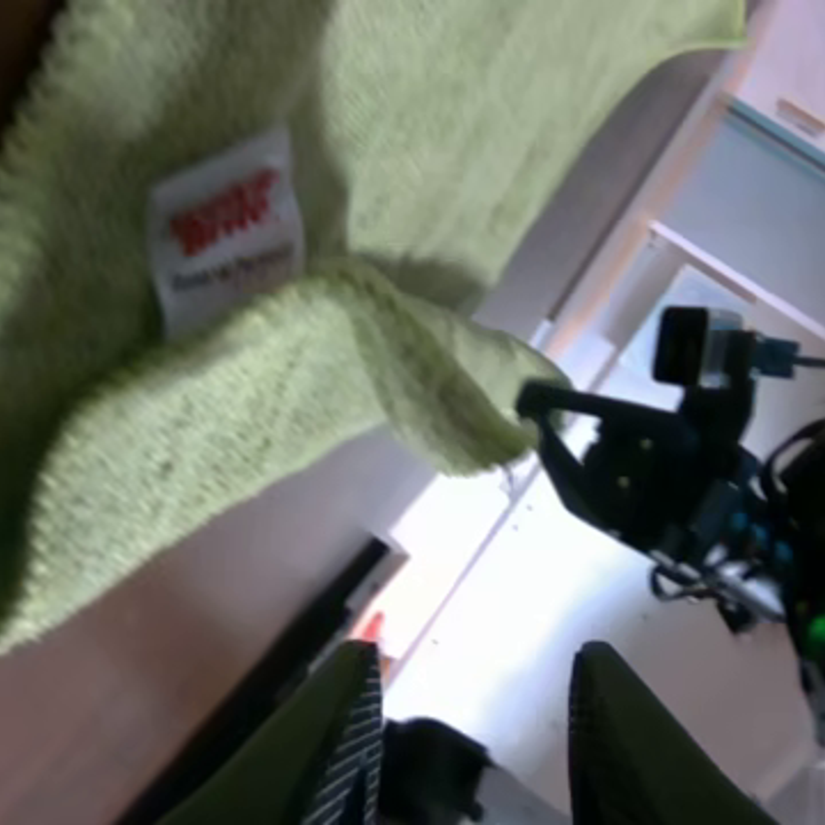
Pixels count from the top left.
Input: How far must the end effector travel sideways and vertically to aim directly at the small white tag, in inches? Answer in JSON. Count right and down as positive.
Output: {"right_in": -1.3, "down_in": -2.0}
